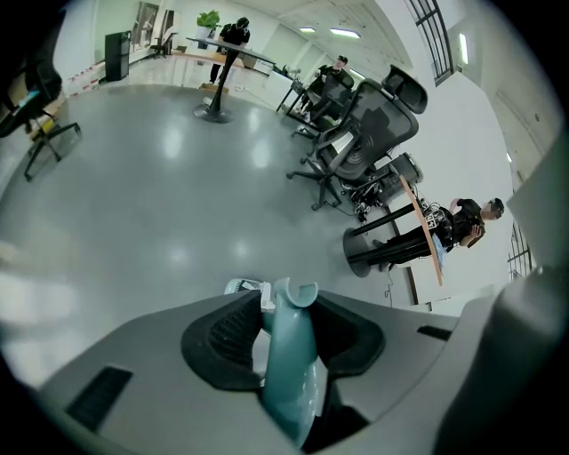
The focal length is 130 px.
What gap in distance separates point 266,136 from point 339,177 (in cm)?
102.1

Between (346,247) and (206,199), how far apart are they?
4.348 feet

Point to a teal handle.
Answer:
[291, 355]

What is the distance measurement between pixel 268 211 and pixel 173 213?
0.633m

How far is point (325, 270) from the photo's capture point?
3.486 ft

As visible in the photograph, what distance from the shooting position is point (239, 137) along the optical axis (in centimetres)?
116.8

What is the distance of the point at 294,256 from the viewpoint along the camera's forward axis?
962mm

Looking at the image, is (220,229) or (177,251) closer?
(177,251)

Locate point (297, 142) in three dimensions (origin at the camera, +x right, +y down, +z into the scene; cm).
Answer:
(18.8, -119.1, 170.1)

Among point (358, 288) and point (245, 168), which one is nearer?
point (245, 168)

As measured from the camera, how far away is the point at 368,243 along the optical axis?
5.418 ft

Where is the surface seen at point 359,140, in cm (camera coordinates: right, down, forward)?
(53.9, -61.8, 78.9)

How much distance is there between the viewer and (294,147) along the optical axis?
5.266 feet

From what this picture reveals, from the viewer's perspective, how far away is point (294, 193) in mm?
1231

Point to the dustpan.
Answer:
(249, 287)

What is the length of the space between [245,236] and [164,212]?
0.517 metres

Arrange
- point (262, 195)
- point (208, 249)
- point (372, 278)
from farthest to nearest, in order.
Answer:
point (372, 278), point (262, 195), point (208, 249)

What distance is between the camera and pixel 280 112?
1.957 m

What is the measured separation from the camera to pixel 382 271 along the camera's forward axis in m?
1.605
